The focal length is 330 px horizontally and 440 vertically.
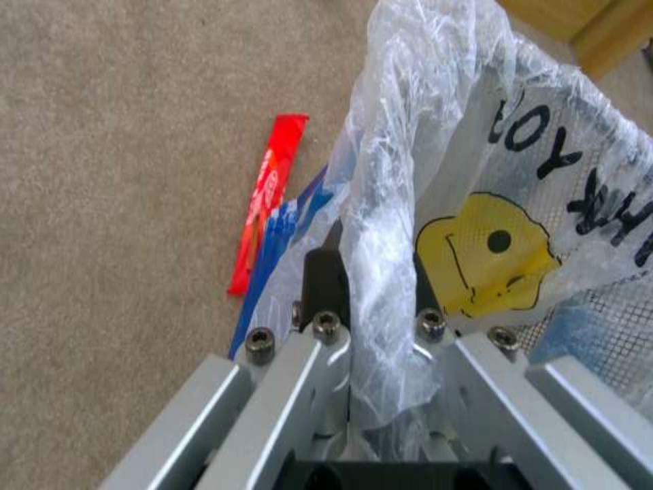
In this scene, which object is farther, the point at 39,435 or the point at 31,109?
the point at 31,109

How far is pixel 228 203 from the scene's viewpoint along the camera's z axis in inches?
17.10

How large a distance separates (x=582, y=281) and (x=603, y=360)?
0.122ft

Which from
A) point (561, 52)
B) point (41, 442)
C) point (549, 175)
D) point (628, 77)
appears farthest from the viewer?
point (628, 77)

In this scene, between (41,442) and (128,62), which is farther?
(128,62)

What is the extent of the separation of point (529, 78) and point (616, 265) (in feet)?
0.33

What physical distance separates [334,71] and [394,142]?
1.687 feet

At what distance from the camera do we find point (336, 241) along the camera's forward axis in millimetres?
125

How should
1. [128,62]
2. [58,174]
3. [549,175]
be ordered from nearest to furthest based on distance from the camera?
[549,175]
[58,174]
[128,62]

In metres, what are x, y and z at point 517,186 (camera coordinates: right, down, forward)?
(0.111, -0.027, 0.192)

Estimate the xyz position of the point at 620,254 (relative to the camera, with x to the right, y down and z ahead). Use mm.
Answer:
(163, 2, 183)

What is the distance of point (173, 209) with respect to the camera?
0.40 metres

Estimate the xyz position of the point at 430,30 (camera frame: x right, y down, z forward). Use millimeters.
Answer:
(41, -64, 130)

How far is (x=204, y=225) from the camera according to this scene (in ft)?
1.35

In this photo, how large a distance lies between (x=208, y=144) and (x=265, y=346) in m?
0.40

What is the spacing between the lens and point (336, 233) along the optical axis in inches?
5.07

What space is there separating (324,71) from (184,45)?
222 mm

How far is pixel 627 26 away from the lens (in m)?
1.09

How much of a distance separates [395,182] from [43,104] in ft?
1.45

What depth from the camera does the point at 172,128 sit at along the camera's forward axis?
1.403 ft

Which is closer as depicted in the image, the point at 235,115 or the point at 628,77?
the point at 235,115

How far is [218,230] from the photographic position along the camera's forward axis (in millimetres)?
419

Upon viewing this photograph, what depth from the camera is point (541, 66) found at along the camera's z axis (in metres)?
0.16
